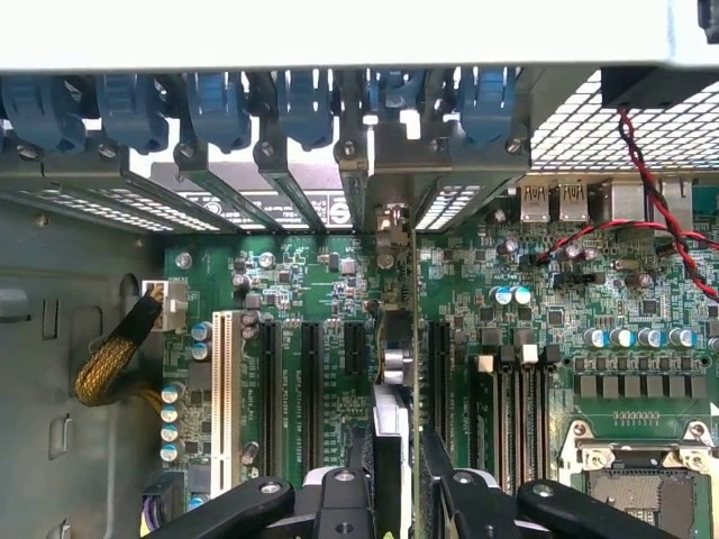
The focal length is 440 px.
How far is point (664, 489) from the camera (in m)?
0.208
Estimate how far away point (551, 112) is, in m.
0.125
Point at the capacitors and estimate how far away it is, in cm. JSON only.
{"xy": [510, 294], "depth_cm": 21.0}
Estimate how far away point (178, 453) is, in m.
0.212
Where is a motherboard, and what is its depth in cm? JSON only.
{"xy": [539, 326], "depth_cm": 21.5}
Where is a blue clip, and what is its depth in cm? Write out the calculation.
Pixel: (294, 107)
Edges: (279, 112), (330, 107)
Span in the image = √((330 − 279)² + (112 − 107)²) = 51 px
Actual span ≈ 1.2 cm
Depth = focal length × actual span / span in the image = 440 × 1.2 / 51 = 10.4 cm
